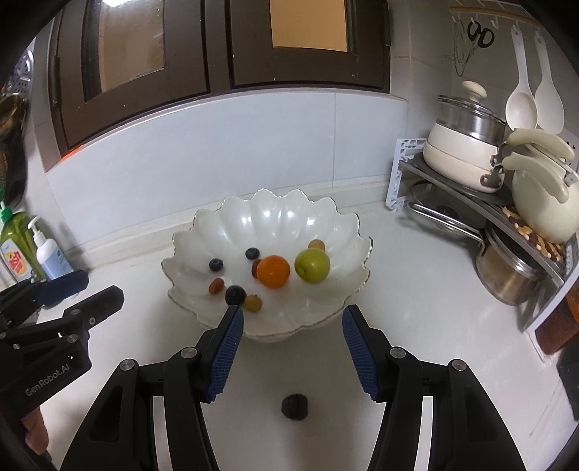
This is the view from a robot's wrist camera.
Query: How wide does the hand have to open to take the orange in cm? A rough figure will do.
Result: The estimated width of the orange is 4 centimeters.
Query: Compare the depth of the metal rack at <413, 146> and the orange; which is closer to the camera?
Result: Between the metal rack at <413, 146> and the orange, the one more in the foreground is the orange.
